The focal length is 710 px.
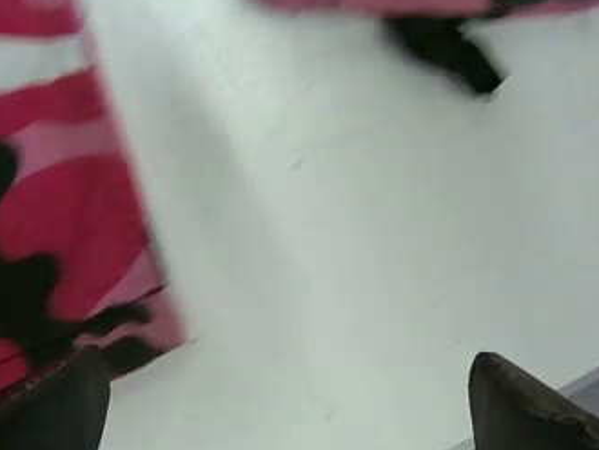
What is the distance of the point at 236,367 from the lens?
0.29m

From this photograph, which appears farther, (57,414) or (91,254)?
(91,254)

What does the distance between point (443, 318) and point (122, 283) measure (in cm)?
13.7

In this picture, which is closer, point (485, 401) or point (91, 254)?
point (485, 401)

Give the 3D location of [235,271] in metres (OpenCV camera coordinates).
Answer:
(-0.025, 0.018, 0.279)

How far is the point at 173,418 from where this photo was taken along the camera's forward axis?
29.2cm

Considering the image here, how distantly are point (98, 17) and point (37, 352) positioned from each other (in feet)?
0.41

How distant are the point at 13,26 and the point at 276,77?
88mm

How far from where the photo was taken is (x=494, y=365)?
0.449ft

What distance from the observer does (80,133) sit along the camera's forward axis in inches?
9.86

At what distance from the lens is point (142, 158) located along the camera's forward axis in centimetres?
25.9

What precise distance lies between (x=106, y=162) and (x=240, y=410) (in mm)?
118

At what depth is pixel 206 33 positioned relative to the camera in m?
0.25

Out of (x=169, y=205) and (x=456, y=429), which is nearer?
(x=169, y=205)

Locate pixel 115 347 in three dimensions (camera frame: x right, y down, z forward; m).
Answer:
(-0.072, 0.048, 0.274)

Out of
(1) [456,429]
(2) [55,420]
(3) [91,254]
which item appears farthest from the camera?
(1) [456,429]

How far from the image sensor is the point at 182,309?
11.00 inches

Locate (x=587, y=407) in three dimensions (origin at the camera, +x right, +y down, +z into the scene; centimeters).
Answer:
(14.9, 9.4, 35.6)

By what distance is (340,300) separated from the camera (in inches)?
11.56

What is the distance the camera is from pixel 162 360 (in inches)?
11.18

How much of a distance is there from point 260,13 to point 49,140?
8.5cm

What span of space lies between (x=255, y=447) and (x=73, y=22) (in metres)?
0.18

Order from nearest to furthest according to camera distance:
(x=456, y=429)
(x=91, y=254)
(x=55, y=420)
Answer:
(x=55, y=420) → (x=91, y=254) → (x=456, y=429)
